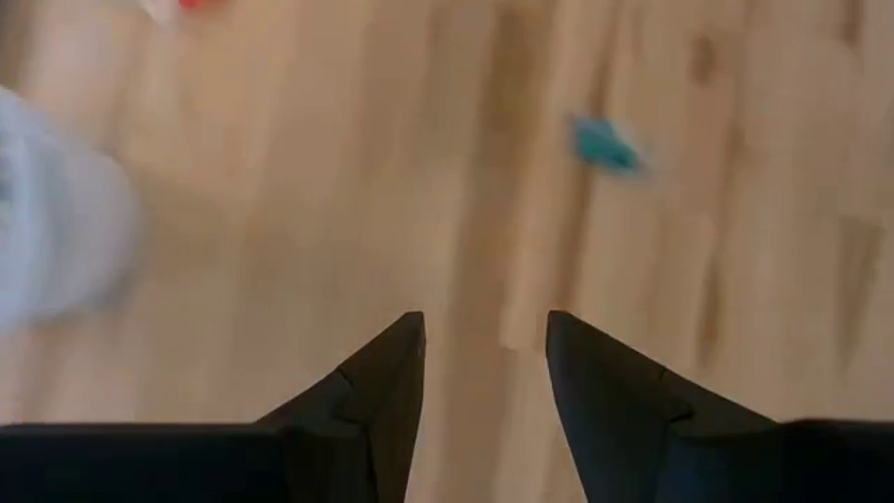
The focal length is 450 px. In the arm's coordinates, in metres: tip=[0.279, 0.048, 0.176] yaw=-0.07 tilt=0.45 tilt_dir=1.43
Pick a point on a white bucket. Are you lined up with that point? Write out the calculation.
White bucket: pixel (70, 221)
Going straight down, the gripper lands at: (456, 312)
Offset right in the picture ≈ -0.176 m
Offset up in the picture ≈ 0.043 m
Picture right, in the arm's axes = (cos(yaw), sin(yaw)) = (cos(-0.07), sin(-0.07)) = (0.998, -0.070)
Picture up, in the arm's axes = (-sin(yaw), cos(yaw)) = (0.070, 0.998)
Move = offset right × picture right + offset up × picture up = -0.176 × (0.998, -0.070) + 0.043 × (0.070, 0.998) = (-0.173, 0.055) m
Goal = tip + move = (0.279, 0.048) + (-0.173, 0.055) = (0.106, 0.103) m
Length of the move = √((-0.173)² + 0.055²) = 0.182 m
Lined up (within 0.02 m)? 0.182 ≥ 0.02, so no
